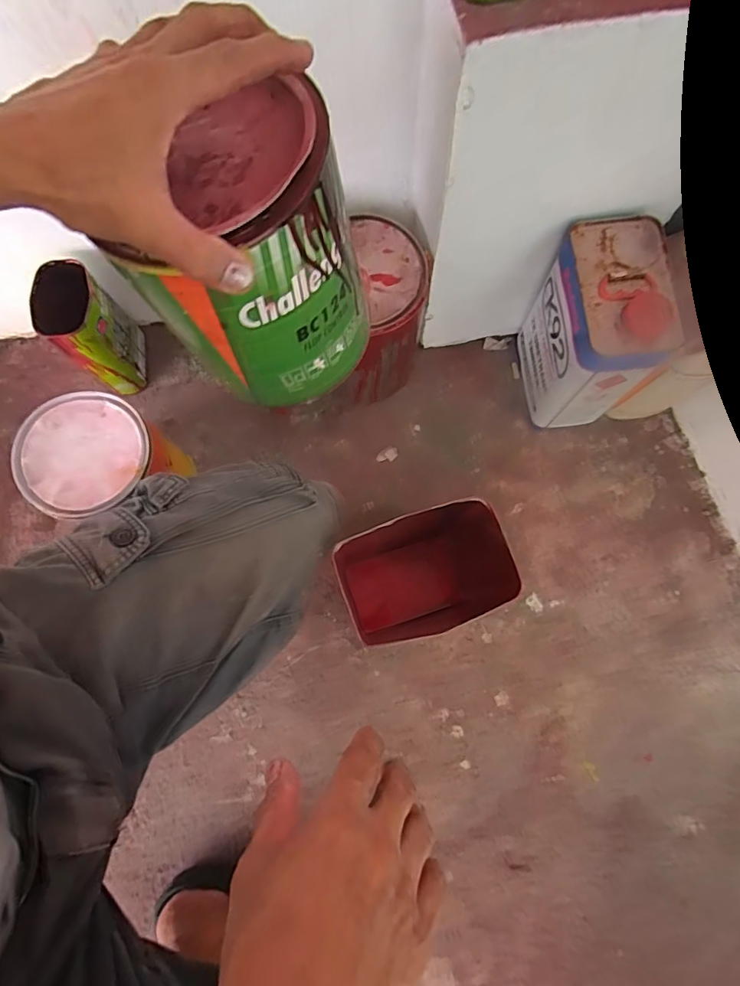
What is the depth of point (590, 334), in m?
0.587
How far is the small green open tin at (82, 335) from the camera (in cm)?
69.6
